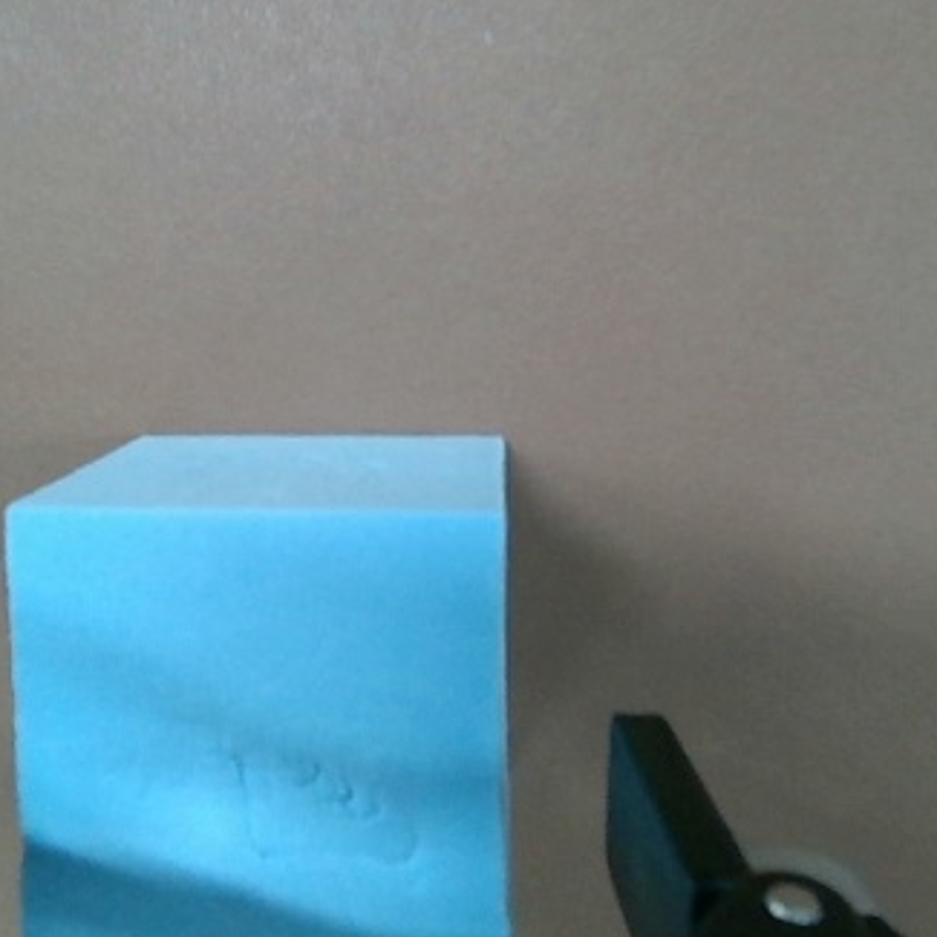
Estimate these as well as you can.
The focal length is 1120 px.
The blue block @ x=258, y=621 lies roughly 1.9 inches from the fingertips.
